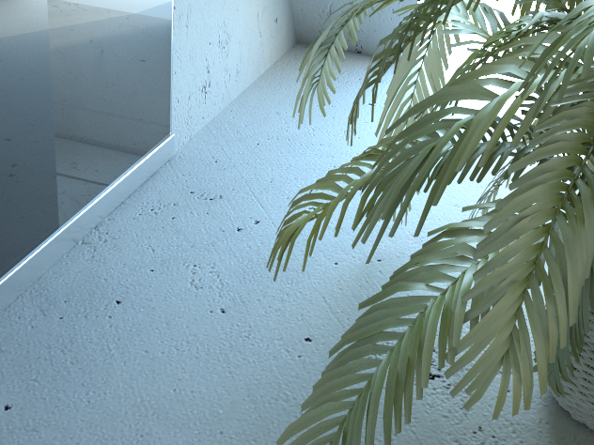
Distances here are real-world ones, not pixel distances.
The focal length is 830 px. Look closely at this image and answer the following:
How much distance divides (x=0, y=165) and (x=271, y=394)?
57 cm

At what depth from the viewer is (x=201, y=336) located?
1.43 meters

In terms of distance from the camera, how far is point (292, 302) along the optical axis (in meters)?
1.54

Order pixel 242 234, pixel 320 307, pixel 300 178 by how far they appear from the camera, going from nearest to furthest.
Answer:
pixel 320 307 → pixel 242 234 → pixel 300 178

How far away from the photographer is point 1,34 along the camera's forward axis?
49.5 inches

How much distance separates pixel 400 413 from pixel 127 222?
101 cm

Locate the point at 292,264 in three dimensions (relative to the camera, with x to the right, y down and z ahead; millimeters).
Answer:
(-8, 81, 1646)

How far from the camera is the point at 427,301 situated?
2.92ft

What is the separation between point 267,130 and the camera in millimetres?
2190

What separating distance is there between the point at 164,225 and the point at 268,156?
0.42 meters

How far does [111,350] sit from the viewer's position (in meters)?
1.38

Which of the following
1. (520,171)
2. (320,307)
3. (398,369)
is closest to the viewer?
(398,369)

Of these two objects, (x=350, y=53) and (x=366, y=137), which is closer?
(x=366, y=137)

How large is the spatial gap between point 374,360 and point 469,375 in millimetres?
100

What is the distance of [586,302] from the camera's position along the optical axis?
104 centimetres

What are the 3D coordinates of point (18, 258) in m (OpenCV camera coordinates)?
(-0.49, 0.06, 1.46)

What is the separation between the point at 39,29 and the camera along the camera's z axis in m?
1.35

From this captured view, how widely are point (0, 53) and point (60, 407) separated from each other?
1.79ft

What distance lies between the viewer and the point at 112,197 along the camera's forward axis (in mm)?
1744

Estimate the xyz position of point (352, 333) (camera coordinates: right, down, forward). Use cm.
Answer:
(6, 12, 92)

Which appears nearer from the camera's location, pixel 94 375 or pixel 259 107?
pixel 94 375

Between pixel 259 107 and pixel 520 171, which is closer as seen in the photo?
pixel 520 171

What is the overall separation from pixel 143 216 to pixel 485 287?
1050mm
